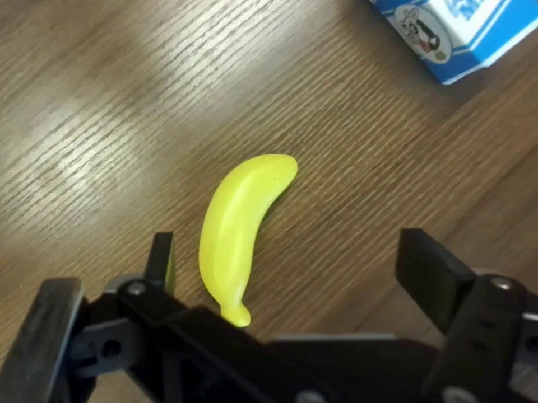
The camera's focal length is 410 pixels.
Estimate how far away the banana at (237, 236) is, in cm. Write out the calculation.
Physical size ≈ 8.6 cm
Endpoints: (217, 303), (263, 154)
Size in the image = √((263 − 217)² + (303 − 154)²) = 156 px
Depth = focal length × physical size ÷ size in the image = 410 × 8.6 ÷ 156 = 22.6 cm
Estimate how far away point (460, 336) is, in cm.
8.7
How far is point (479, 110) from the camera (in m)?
0.240
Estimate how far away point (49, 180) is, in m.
0.240
